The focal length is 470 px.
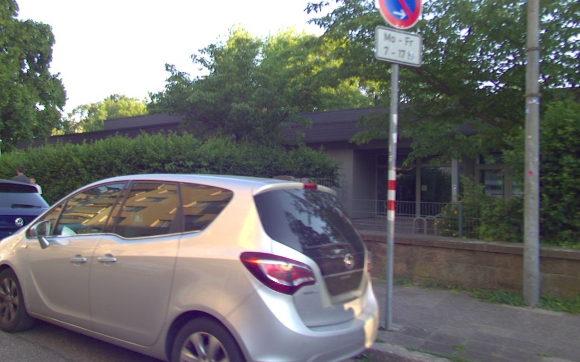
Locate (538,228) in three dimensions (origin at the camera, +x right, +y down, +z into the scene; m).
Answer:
(3.29, 0.61, 6.95)

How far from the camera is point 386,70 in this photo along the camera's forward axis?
40.4ft

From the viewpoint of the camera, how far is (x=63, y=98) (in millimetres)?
24965

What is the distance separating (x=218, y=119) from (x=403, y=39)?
31.5ft

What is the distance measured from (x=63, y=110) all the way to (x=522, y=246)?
24334 mm

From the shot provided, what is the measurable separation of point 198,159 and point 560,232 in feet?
22.9

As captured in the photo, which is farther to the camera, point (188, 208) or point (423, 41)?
point (423, 41)

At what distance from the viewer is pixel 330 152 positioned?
19648mm

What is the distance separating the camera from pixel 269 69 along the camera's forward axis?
13739 millimetres

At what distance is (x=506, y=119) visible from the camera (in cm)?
1094

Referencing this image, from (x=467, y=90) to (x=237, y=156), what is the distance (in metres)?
5.24

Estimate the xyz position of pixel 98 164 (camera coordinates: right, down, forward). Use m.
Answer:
(-5.01, -0.43, 11.87)

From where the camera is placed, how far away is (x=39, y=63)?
21515mm

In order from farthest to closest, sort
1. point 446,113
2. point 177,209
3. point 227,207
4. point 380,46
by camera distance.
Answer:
point 446,113 → point 380,46 → point 177,209 → point 227,207

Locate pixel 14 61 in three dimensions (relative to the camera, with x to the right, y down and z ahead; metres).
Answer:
(-11.72, -4.96, 18.66)

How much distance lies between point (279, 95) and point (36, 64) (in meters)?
14.4

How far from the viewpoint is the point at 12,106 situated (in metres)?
19.6

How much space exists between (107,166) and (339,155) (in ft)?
33.6

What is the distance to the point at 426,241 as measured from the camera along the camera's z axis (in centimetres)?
713

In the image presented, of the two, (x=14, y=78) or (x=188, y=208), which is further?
(x=14, y=78)

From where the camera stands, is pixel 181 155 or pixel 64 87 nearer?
pixel 181 155

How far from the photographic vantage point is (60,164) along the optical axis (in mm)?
13063

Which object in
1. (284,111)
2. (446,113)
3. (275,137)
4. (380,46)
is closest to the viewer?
(380,46)
